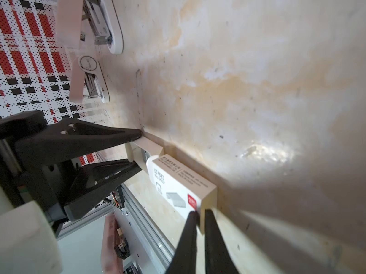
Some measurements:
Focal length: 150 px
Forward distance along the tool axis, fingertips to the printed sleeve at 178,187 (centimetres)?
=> 1.4 cm
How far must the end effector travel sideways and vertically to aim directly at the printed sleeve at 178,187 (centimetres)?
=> left: 1.2 cm, then up: 1.2 cm
